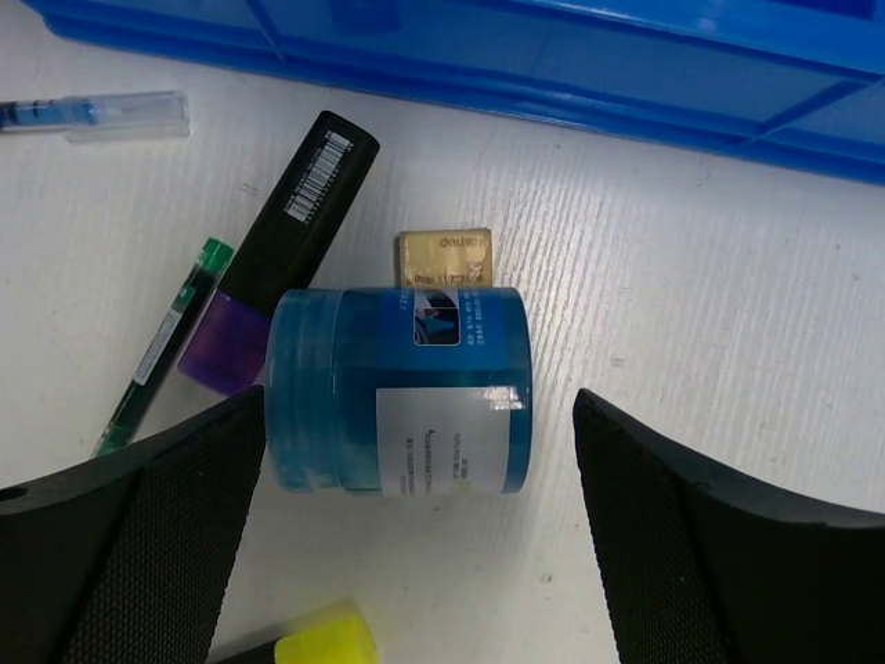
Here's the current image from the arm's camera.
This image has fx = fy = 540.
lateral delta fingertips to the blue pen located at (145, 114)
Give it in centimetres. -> 10 centimetres to the left or so.
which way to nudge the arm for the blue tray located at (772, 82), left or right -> Confirmed: right.
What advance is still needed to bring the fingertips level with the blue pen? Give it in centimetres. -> I'd say 10 centimetres.
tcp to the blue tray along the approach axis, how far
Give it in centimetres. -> I'd say 7 centimetres.
